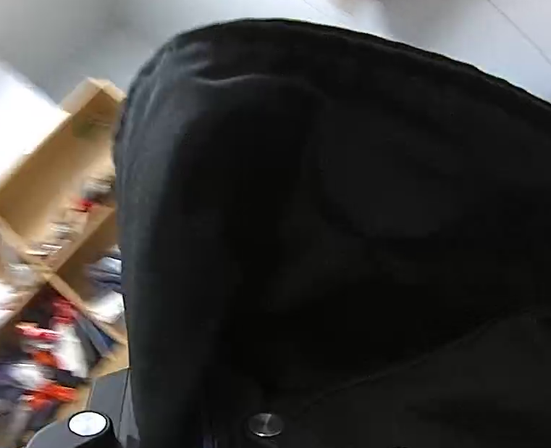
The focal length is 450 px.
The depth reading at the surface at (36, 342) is 1.4 metres.
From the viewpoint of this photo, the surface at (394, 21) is 1.6 metres away.
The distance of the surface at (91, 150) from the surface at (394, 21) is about 1.3 metres.
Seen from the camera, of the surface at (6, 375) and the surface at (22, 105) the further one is the surface at (22, 105).
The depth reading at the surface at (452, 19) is 1.4 metres.
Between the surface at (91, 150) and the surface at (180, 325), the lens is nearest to the surface at (180, 325).
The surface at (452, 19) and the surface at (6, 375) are 2.1 metres apart.
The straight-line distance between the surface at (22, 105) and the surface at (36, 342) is 1.0 metres.
